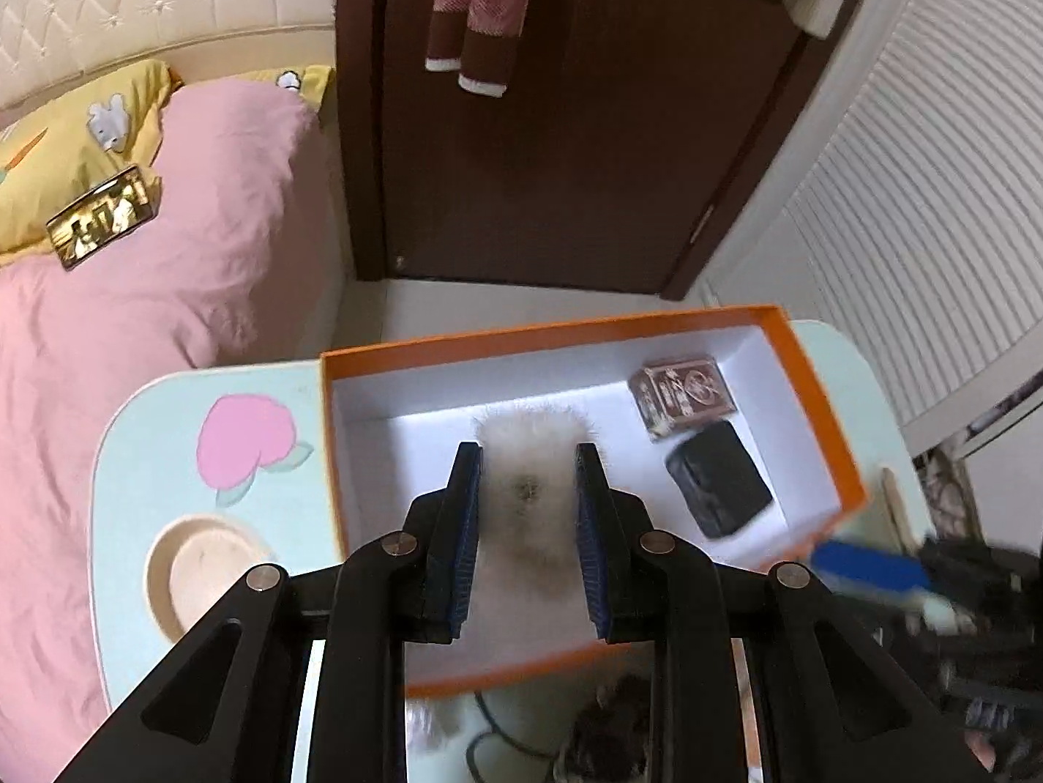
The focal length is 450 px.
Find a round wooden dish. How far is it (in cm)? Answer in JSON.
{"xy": [207, 575], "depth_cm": 15.8}
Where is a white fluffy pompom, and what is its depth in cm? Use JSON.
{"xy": [525, 499], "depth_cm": 11.8}
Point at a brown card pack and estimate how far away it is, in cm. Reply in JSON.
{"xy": [684, 395], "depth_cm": 23.5}
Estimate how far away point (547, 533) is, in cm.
11.5
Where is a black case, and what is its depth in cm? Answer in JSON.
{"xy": [719, 478], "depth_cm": 20.7}
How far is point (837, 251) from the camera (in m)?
0.611
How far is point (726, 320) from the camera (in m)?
0.223
